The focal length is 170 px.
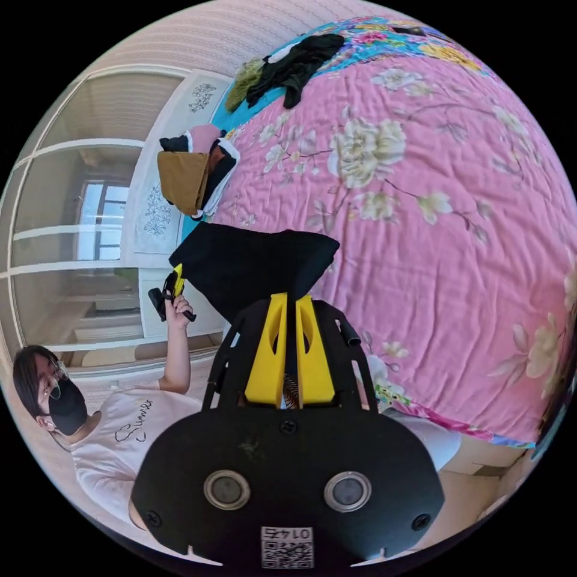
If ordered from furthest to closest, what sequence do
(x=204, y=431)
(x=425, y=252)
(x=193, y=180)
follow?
1. (x=193, y=180)
2. (x=425, y=252)
3. (x=204, y=431)

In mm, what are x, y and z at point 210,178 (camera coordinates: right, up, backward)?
(-292, 422, -481)

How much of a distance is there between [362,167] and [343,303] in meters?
0.236

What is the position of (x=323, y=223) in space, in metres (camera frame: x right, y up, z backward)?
(0.059, 0.128, -0.284)

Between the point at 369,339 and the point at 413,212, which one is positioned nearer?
the point at 413,212

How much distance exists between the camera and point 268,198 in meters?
0.385

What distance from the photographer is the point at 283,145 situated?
34.2 cm

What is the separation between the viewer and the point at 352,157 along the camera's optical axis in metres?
0.231

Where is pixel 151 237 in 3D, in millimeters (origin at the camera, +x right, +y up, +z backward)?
(-912, 378, -834)

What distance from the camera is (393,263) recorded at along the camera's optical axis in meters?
0.204

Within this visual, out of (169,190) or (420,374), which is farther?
(169,190)

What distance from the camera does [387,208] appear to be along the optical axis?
0.659 feet

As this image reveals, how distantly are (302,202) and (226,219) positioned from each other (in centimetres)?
33.4

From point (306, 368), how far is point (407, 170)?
29.0 cm

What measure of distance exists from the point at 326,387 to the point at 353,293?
8.48 inches

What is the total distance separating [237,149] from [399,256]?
0.693 m

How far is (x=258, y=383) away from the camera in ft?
0.205

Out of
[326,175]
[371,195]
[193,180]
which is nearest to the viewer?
[371,195]

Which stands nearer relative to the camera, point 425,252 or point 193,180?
point 425,252

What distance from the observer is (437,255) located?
15.9cm

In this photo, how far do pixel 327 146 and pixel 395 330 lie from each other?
368 mm

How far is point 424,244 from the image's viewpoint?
6.67 inches

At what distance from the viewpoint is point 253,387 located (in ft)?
0.198
